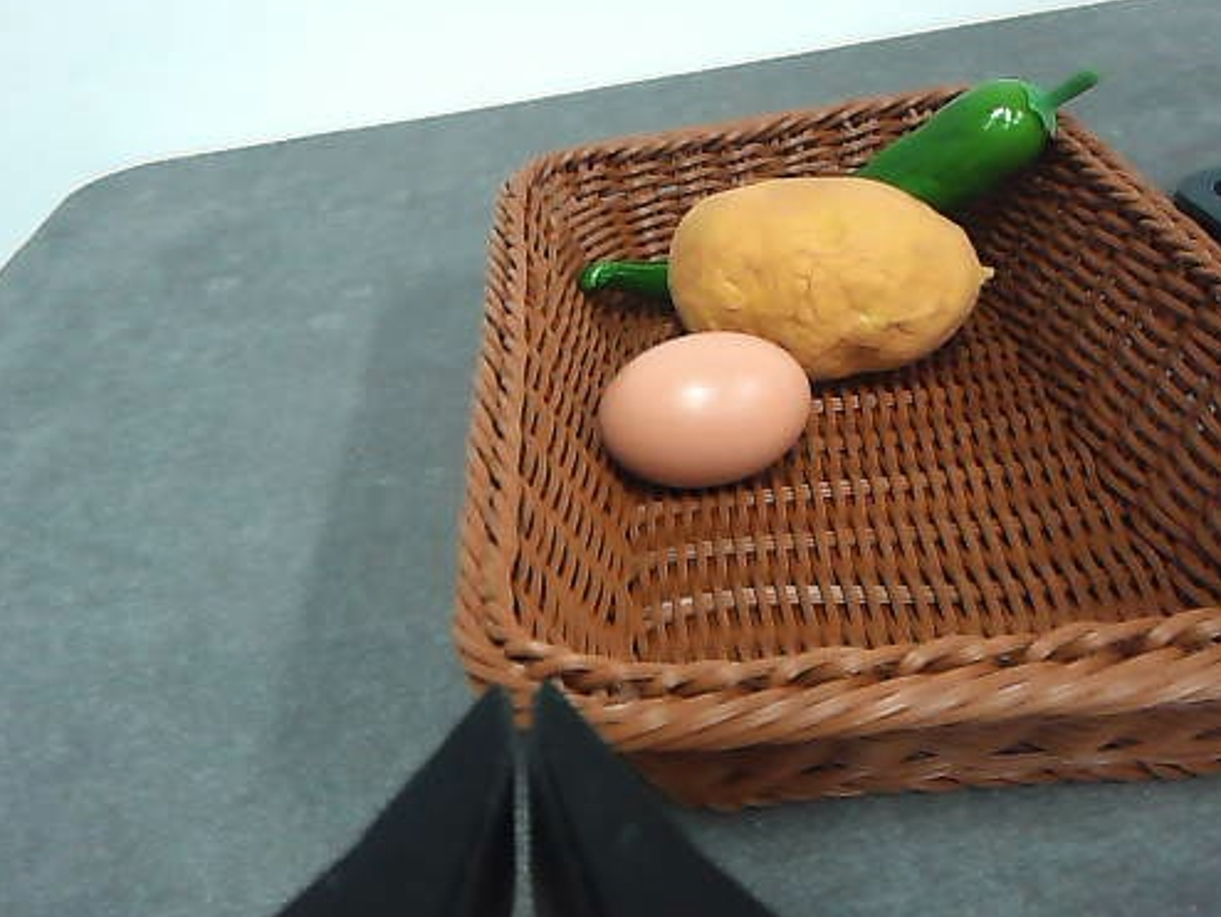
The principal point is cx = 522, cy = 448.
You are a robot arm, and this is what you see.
**so where's the pale egg relative to the camera? x, y, z please, in cm, axes x right, y down, z forward.**
[4.8, -1.1, 30.1]

**Where in 3D space is the green pepper, relative to the camera? Use the camera axes x right, y down, z forward and give the answer in cm.**
[14.6, -10.1, 36.4]

